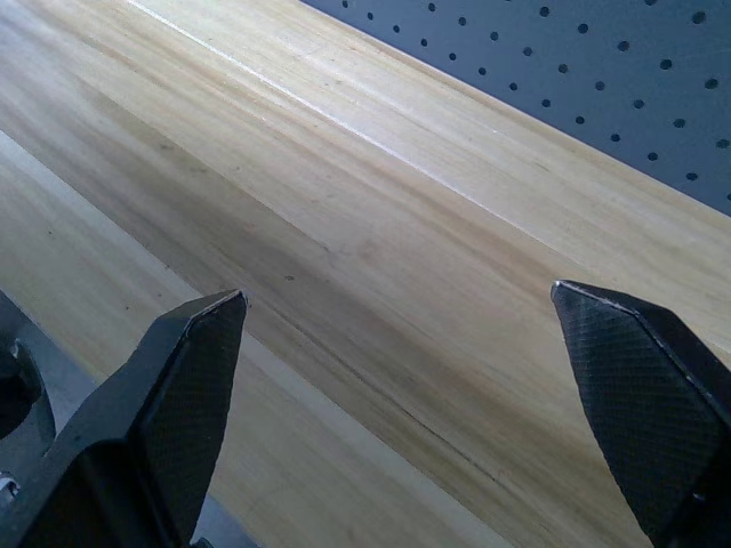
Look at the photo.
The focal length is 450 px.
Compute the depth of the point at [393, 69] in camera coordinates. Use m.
about 0.333 metres
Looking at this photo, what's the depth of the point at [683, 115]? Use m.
about 0.261 metres
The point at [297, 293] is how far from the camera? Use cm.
about 21.0 centimetres
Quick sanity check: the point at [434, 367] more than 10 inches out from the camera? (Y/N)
N
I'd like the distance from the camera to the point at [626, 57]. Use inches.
about 10.3 inches
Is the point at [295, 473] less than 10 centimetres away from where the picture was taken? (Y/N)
N
